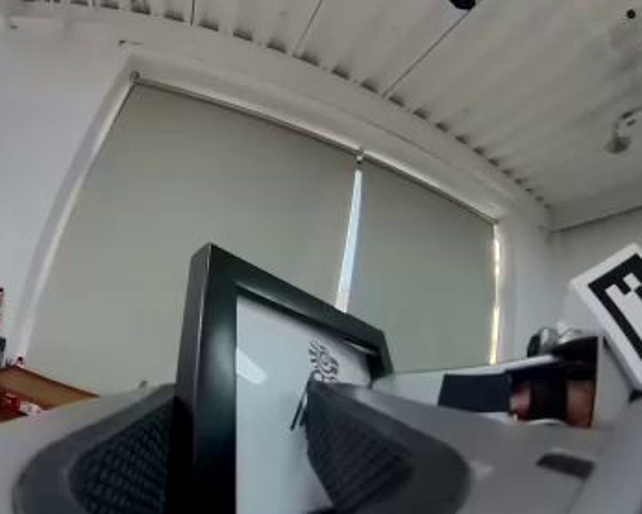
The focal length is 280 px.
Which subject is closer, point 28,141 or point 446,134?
point 28,141

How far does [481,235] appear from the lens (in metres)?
2.920

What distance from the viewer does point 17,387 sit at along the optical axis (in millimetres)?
665

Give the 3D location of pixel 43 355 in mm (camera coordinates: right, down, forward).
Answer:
(-1463, 577, 1004)

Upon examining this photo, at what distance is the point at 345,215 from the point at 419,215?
0.788 m

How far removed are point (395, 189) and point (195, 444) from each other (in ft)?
8.310

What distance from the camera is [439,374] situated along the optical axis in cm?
14.5

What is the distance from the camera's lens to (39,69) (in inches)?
40.41

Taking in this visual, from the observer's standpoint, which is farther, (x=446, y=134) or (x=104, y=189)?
(x=446, y=134)

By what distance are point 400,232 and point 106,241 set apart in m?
2.160

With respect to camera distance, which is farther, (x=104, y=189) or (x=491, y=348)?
(x=491, y=348)

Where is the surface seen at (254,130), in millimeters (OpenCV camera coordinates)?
(-462, -944, 1910)

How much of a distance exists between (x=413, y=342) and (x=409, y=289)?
1.379ft

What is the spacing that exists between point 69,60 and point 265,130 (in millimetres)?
1528

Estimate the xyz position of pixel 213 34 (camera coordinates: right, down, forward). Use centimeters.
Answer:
(-68.2, -161.1, 156.2)

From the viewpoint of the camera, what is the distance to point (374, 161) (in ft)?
7.789

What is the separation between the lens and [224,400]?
0.087 metres

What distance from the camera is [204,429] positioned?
0.077m

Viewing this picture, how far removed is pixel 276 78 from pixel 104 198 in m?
1.455

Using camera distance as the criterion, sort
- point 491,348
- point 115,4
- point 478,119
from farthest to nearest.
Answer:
1. point 491,348
2. point 478,119
3. point 115,4

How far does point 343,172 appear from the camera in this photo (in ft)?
7.235

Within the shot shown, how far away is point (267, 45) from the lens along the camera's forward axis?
1730 millimetres

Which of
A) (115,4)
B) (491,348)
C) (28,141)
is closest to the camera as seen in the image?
(28,141)
